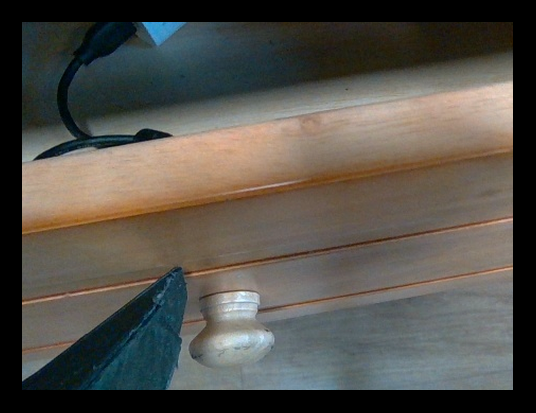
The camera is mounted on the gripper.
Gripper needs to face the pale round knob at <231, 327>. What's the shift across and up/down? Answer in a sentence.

In the wrist camera view, aligning the jaws with the pale round knob at <231, 327> takes a move of 0.032 m left and 0.023 m down.

